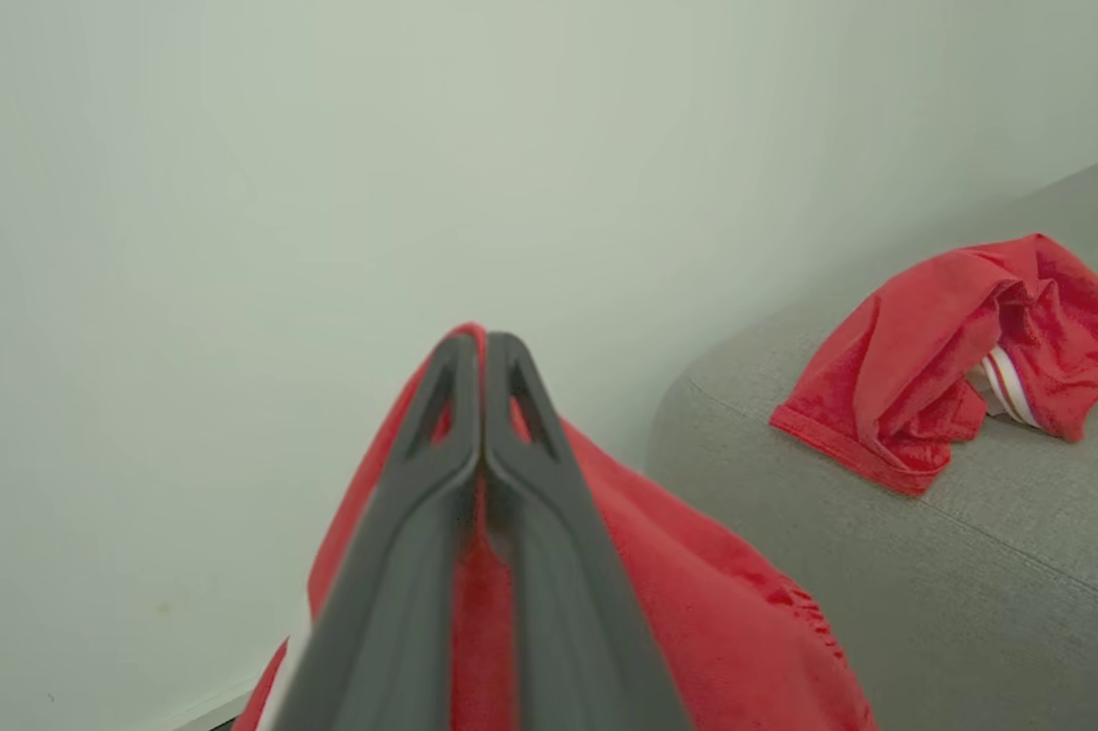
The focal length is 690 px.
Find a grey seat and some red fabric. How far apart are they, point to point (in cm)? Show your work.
Grey seat: pixel (1013, 585), depth ≈ 39.0 cm
Red fabric: pixel (881, 405), depth ≈ 44.2 cm
Offset in the image plane ≈ 11.2 cm
Depth offset = 44.2 - 39.0 = 5.2 cm
Straight-line distance = √(offset in the image plane² + depth offset²) = √(11.2² + 5.2²) = 12.3 cm
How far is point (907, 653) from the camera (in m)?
0.448
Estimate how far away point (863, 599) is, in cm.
46.8
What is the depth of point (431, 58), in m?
0.562
